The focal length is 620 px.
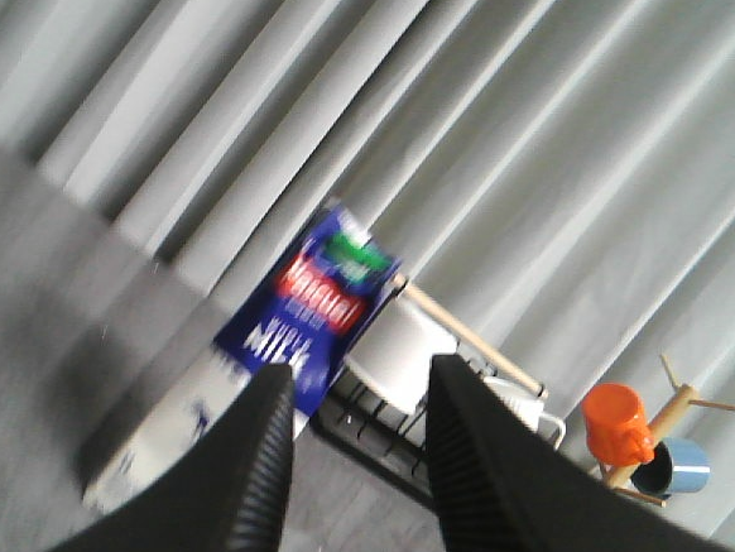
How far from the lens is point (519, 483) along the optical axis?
74mm

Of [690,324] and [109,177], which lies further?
[690,324]

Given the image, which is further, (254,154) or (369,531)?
(254,154)

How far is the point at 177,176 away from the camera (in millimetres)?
736

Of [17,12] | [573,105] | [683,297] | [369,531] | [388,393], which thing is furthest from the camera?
[683,297]

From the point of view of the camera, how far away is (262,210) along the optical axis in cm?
76.1

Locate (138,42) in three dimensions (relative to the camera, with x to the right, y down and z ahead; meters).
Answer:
(-0.258, -0.263, 0.692)

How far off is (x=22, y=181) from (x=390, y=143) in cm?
41.9

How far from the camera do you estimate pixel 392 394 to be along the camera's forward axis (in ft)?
2.05

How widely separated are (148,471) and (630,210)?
728 mm

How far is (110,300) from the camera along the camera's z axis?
22.57 inches

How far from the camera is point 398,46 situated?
74.5 cm

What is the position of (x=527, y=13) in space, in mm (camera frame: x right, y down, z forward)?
(196, -322, 748)

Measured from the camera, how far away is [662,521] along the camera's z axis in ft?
0.22

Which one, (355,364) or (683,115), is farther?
(683,115)

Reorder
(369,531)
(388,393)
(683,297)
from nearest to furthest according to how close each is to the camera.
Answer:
(369,531)
(388,393)
(683,297)

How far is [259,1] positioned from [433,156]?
0.28 metres

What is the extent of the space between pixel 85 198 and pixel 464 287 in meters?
0.49

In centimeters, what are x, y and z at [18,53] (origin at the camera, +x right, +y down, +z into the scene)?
(-38.4, -24.5, 68.0)

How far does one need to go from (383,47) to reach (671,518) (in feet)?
2.70

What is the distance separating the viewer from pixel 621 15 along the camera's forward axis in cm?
77.3

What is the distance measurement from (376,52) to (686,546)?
726 millimetres

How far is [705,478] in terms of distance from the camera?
31.54 inches
